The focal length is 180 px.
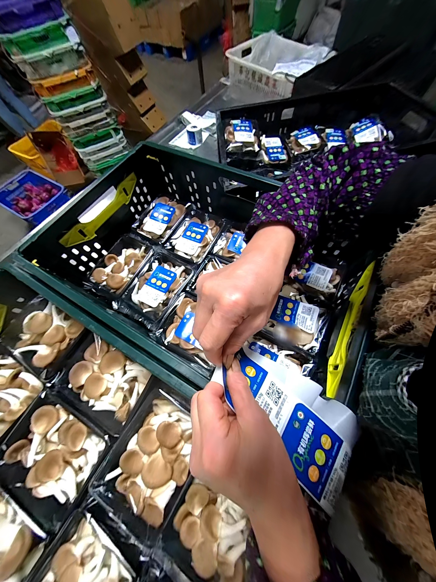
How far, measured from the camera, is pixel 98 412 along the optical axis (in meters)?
0.313

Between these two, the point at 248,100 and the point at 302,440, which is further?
the point at 248,100

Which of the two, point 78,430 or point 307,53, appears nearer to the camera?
point 78,430

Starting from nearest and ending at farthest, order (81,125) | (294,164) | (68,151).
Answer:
(294,164) → (81,125) → (68,151)

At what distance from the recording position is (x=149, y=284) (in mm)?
454

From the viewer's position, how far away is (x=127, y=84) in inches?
58.53

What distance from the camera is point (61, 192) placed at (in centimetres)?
156.9

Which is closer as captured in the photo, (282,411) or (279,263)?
(279,263)

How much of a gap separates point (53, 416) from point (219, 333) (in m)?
0.372

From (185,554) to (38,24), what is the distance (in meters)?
2.151

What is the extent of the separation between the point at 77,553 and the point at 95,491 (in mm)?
67

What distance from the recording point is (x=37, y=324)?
1.217ft

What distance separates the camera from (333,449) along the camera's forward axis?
194 mm

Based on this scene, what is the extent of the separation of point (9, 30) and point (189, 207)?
156.5cm

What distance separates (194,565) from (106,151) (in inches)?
86.14

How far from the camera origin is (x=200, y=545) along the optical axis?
23.7cm

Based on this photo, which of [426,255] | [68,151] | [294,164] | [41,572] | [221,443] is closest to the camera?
[221,443]

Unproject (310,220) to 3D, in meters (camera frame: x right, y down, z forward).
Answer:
(0.107, -0.081, 0.212)

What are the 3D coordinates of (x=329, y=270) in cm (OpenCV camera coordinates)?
(25.9, -4.7, 43.0)

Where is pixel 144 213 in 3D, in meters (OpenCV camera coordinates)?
(-0.220, -0.231, 0.548)

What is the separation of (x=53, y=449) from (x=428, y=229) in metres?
0.564

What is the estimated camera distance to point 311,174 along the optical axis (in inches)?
9.35

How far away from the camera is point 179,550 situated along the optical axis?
23.8 centimetres
